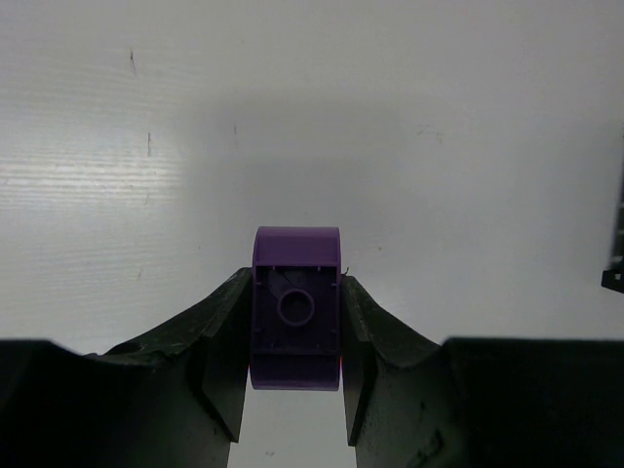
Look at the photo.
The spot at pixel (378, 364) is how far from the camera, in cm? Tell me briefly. 6.2 cm, roughly.
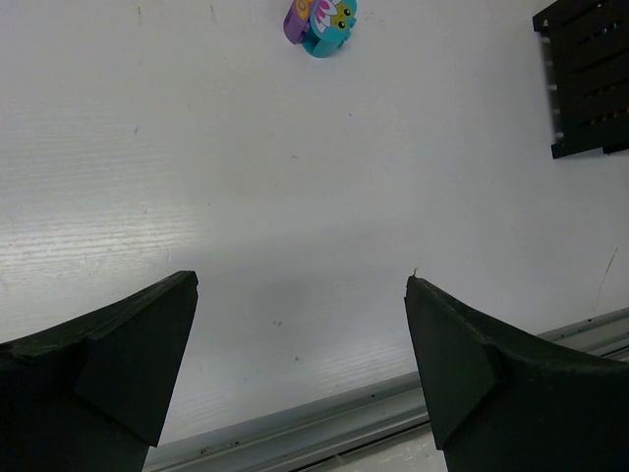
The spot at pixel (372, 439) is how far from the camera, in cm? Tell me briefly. 40.0 cm, roughly.
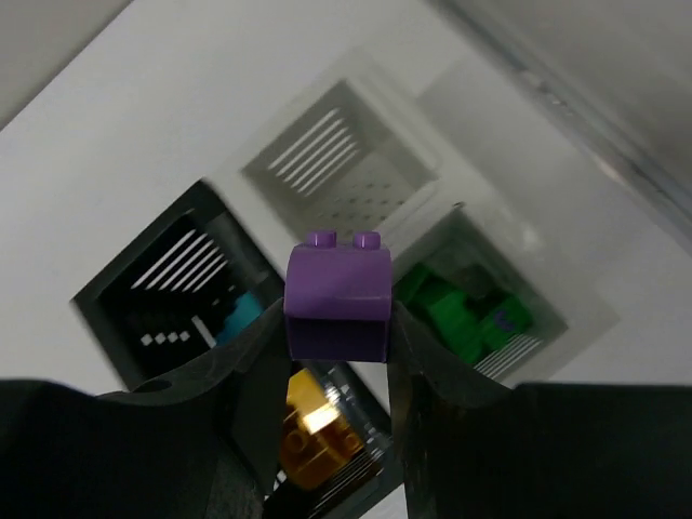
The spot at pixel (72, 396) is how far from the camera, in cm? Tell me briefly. 3.9 cm, roughly.
